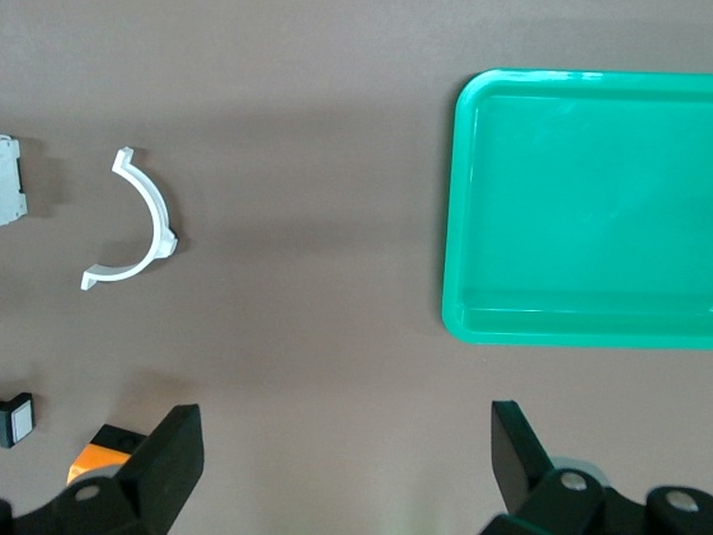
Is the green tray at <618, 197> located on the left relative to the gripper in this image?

No.

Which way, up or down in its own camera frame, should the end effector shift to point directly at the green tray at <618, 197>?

Up.

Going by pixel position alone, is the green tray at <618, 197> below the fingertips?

No.

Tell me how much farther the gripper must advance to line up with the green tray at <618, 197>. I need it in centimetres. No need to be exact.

32 centimetres.

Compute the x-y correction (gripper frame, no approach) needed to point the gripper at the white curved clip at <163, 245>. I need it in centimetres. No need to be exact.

20 centimetres to the left; 1 centimetre up.

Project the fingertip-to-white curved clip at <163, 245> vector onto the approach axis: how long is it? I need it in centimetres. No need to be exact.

32 centimetres.

